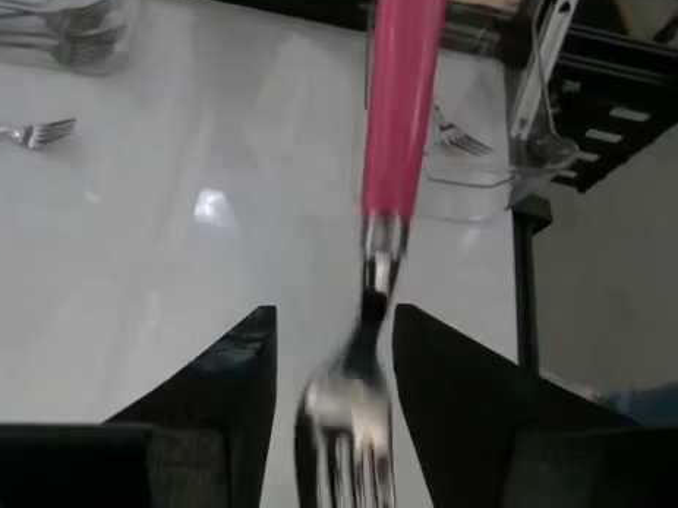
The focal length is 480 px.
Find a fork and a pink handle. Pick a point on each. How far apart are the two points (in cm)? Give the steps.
Fork: at (35, 135), depth ≈ 44.4 cm
Pink handle: at (400, 10), depth ≈ 10.0 cm
Gap in the image plane ≈ 26.5 cm
Depth gap = 44.4 - 10.0 = 34.4 cm
Straight-line distance = √(gap in the image plane² + depth gap²) = √(26.5² + 34.4²) = 43.4 cm
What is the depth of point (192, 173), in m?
0.453
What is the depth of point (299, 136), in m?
0.485
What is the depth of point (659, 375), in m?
1.334
